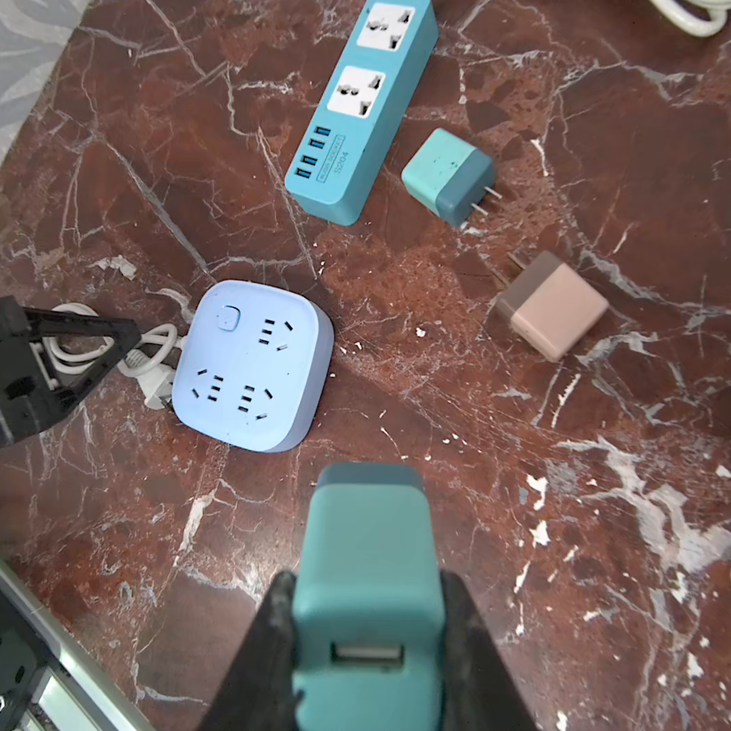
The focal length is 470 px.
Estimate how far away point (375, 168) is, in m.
0.335
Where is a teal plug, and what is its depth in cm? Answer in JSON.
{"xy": [369, 585], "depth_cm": 7.9}
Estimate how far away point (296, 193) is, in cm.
32.5
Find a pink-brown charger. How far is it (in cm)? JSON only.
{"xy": [550, 311], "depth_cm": 25.6}
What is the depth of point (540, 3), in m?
0.330
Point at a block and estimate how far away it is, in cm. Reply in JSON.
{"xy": [253, 364], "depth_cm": 30.3}
